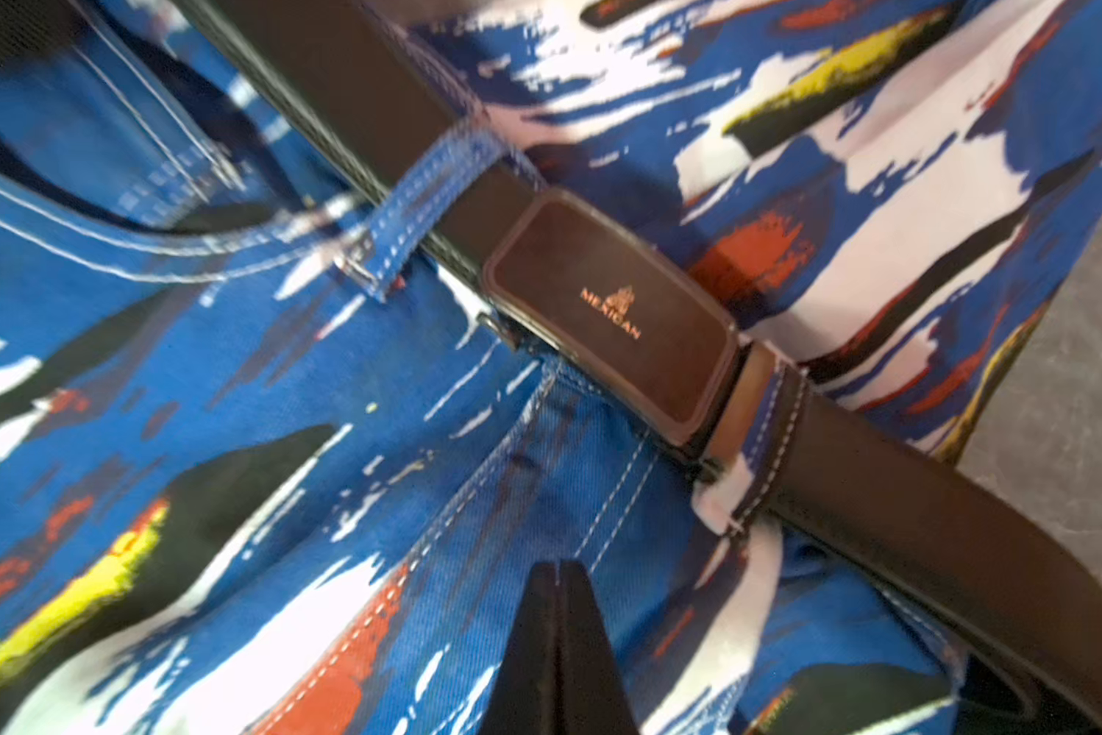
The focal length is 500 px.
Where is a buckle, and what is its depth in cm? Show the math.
Location: (586, 285)
Edges: (513, 227), (721, 394)
Span in pixels = √((721 − 513)² + (394 − 227)²) = 267 px
Real span ≈ 7.1 cm
Distance from the camera = focal length × real span / span in pixels = 500 × 7.1 / 267 = 13.3 cm
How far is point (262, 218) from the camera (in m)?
0.127
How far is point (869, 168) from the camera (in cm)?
18.2
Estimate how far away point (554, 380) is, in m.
0.151
